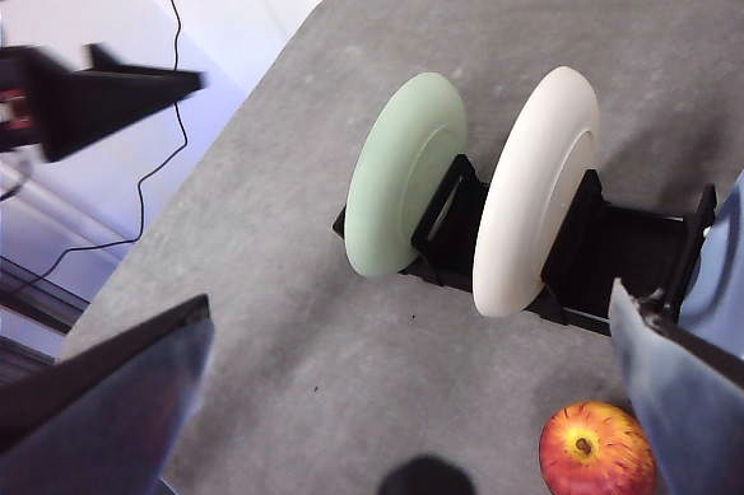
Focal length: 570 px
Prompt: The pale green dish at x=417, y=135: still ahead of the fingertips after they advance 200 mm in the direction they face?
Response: yep

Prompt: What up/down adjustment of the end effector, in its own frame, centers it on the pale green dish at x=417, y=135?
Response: Go 47 mm down.

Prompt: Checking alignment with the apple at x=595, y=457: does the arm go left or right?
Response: Going by the photo, right.

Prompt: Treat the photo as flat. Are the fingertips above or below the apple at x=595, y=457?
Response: The fingertips appear above the apple at x=595, y=457 in the photo.

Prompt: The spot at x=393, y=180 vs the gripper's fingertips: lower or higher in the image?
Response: The spot at x=393, y=180 is higher in the image.

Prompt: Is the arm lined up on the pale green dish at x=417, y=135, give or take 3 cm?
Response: nope

